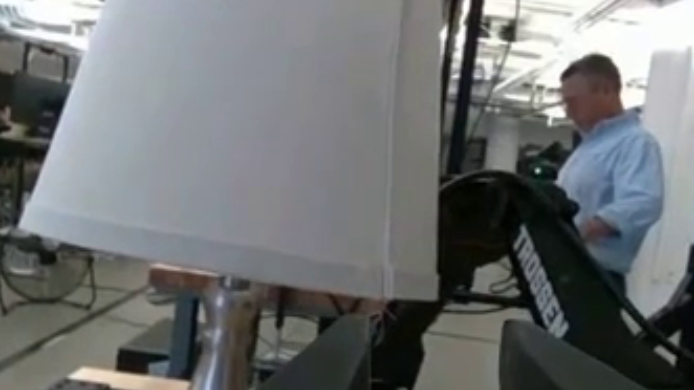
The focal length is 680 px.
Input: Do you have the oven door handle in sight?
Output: No.
